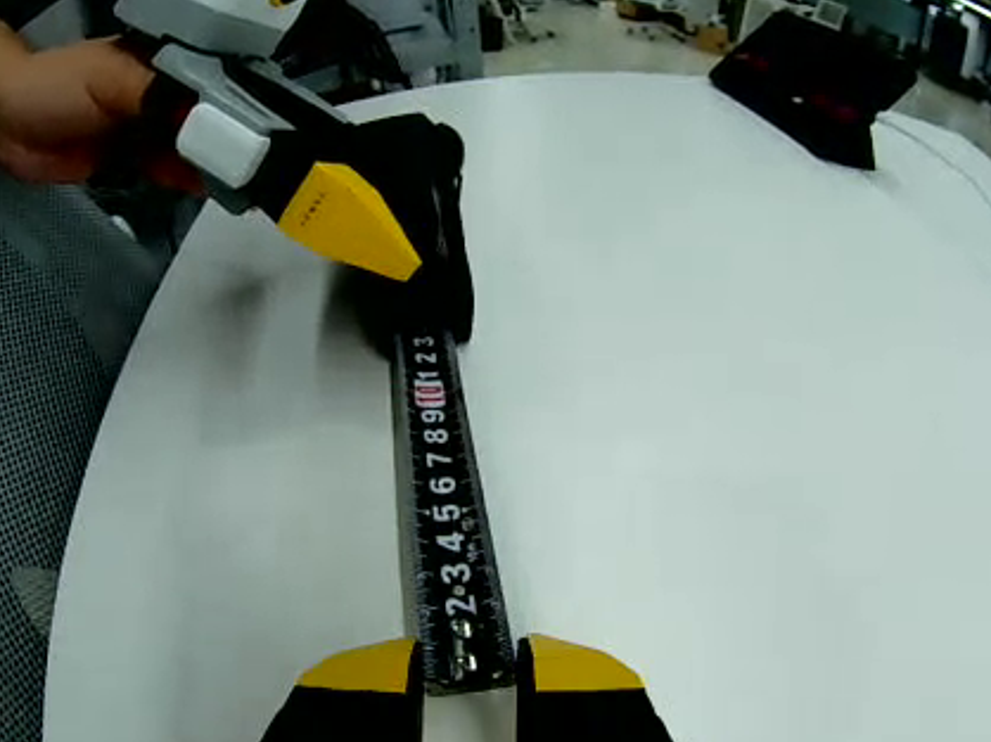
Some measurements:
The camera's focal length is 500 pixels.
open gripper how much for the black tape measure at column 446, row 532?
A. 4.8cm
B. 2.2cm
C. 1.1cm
B
